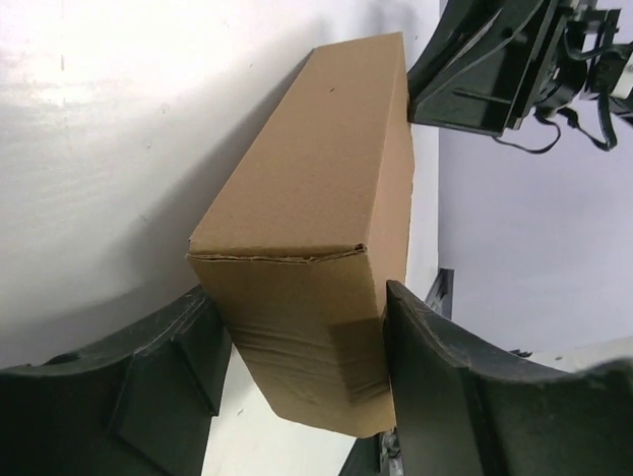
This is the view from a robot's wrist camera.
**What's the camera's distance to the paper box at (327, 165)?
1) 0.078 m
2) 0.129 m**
2)

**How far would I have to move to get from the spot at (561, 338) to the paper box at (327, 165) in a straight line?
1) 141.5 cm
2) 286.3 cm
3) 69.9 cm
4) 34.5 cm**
3)

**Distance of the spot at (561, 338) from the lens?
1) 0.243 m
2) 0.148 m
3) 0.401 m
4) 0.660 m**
4)

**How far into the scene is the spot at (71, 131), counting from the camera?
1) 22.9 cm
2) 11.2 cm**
2)

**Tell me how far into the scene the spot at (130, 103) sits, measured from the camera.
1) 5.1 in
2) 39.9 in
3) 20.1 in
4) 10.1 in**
1)

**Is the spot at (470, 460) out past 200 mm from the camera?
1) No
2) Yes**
1)

